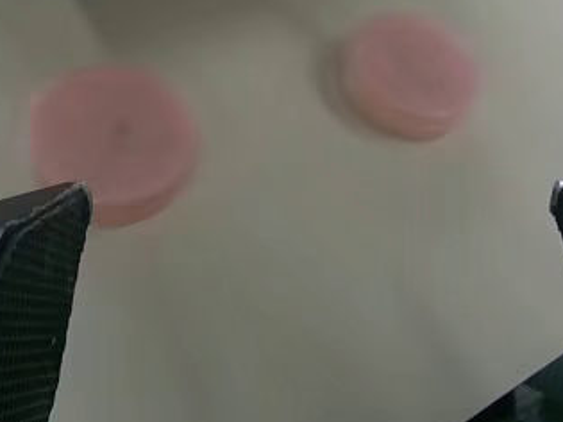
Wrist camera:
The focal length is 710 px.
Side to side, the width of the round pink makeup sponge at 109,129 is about 5.3 cm.
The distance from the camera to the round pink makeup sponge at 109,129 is 23.3 cm.
